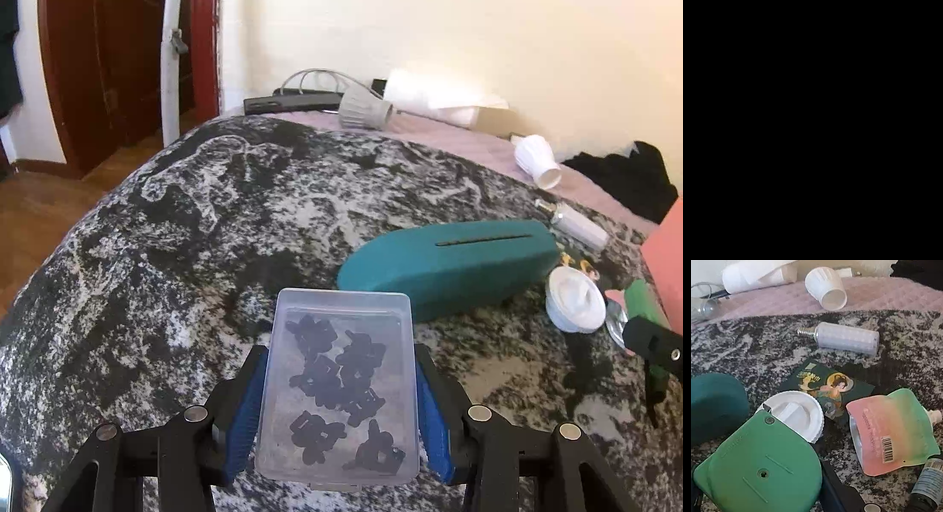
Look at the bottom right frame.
- For this image, determine the depth of the small dark bottle at [930, 483]. No need to be exact.
- about 14 centimetres
- does the white round lid at [796, 416] exceed 15 centimetres in distance from the camera
Yes or no?
- yes
- Tell me if the pink-green pouch at [891, 431] is farther away than the picture card at [829, 387]. Yes or no?
- no
- please estimate depth for pixel [938, 408]
No need to be exact.
- about 20 centimetres
